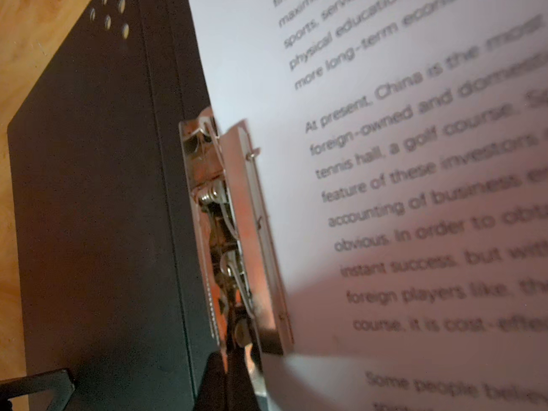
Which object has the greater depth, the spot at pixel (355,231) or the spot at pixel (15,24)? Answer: The spot at pixel (15,24).
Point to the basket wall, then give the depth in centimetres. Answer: Not found.
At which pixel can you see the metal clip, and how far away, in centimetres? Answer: (226,221), 11 centimeters
